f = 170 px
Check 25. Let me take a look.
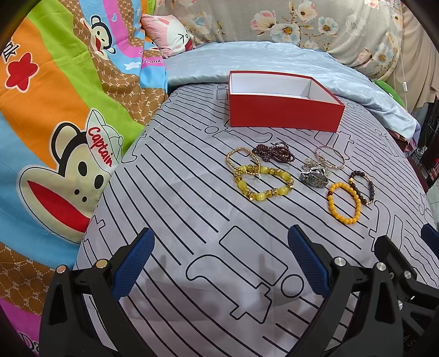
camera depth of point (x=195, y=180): 23 cm.
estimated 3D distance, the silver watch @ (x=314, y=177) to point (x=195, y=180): 17 cm.
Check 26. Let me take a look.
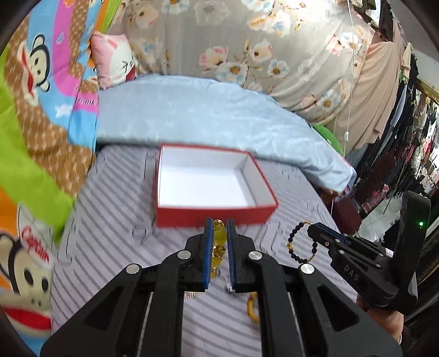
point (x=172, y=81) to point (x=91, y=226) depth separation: 67 cm.
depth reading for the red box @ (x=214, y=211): 28 cm.
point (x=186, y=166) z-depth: 42 cm.
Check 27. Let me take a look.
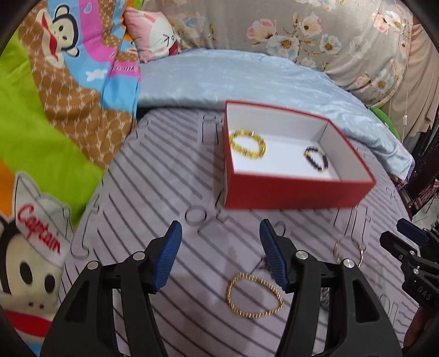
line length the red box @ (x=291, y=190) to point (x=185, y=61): 73 cm.
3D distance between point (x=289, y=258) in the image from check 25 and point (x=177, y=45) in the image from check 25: 111 cm.
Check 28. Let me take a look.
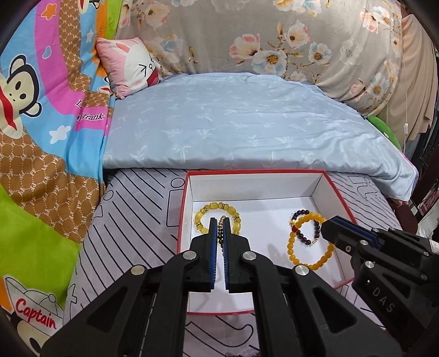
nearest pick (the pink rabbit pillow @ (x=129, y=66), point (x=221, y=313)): Point (x=221, y=313).
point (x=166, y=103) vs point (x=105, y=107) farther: Point (x=166, y=103).
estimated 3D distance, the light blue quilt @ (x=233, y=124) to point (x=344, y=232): 37 cm.
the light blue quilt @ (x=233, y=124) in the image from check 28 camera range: 42 cm.
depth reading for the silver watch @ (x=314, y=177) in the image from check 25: 20 cm.
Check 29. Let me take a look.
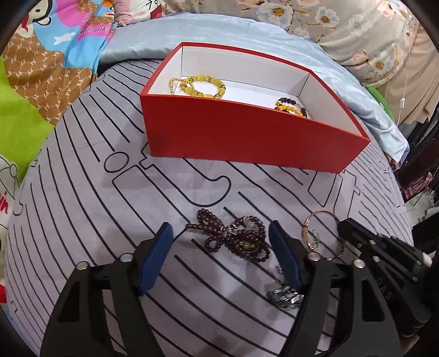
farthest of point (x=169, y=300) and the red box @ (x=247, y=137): The red box @ (x=247, y=137).
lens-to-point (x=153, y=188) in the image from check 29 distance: 13 cm.
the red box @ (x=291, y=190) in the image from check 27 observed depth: 17 cm.
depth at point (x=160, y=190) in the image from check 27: 21 cm.
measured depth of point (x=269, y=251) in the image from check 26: 31 cm.
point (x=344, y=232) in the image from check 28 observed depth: 10 cm.
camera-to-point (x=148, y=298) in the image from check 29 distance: 9 cm.
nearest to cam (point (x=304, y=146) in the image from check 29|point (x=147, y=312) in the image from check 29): Point (x=147, y=312) in the image from check 29.
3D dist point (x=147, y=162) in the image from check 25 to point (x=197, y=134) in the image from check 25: 10 cm.
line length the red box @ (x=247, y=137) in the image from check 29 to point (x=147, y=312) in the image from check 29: 16 cm.
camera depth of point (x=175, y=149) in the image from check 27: 27 cm.
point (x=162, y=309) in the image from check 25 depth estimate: 13 cm.
